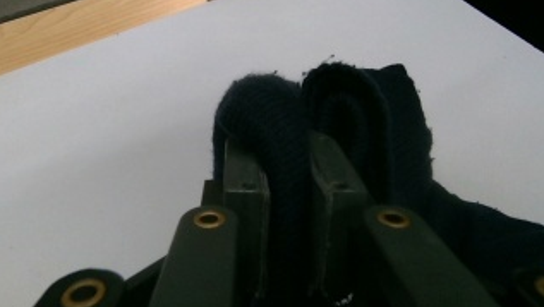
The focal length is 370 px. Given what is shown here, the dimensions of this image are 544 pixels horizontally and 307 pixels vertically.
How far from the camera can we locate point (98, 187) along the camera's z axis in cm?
26.7

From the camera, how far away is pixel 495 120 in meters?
0.377

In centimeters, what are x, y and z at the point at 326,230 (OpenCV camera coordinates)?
(1.1, 1.6, 7.9)

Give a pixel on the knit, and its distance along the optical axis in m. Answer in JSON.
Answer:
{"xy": [287, 165], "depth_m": 0.088}

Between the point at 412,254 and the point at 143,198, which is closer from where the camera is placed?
the point at 412,254

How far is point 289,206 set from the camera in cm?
8.7

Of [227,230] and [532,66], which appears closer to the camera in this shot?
[227,230]

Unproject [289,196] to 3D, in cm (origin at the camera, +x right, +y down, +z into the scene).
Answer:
(0.4, 1.0, 8.7)

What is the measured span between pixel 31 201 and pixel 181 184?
10.6 cm

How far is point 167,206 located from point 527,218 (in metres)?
0.288

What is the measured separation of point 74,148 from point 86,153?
1.1cm

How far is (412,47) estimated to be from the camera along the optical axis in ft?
1.370

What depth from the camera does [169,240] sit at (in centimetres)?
25.7

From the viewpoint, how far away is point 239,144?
97 millimetres

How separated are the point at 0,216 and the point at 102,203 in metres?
0.068

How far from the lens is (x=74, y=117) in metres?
0.295

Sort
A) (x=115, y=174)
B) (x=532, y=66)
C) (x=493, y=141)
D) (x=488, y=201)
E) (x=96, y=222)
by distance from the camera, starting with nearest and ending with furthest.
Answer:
(x=96, y=222) < (x=115, y=174) < (x=488, y=201) < (x=493, y=141) < (x=532, y=66)

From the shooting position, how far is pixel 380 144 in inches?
4.48
